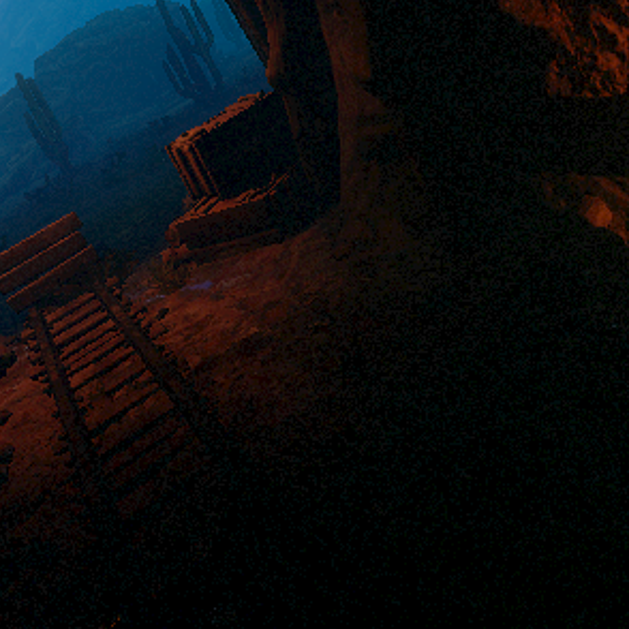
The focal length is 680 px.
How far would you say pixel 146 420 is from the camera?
428cm

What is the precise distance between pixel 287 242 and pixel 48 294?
293 cm

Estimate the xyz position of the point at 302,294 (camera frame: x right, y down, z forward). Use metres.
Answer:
(-0.12, -0.15, 4.98)

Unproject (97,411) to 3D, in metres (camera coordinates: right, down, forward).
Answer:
(-1.55, 0.68, 4.66)

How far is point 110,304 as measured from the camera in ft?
20.4

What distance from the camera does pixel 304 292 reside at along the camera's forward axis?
4.99 m

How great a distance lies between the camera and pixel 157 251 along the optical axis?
9128mm

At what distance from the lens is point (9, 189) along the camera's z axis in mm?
25427

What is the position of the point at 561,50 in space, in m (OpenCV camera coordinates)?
(1.24, -1.36, 3.70)

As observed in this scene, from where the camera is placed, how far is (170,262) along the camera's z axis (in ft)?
21.5

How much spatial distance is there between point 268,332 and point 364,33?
198 cm

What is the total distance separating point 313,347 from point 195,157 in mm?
2587

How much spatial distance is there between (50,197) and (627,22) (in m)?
17.9

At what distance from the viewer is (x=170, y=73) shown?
2189 cm

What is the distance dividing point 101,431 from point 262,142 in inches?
121

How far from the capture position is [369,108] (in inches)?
194

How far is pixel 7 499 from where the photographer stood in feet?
13.5
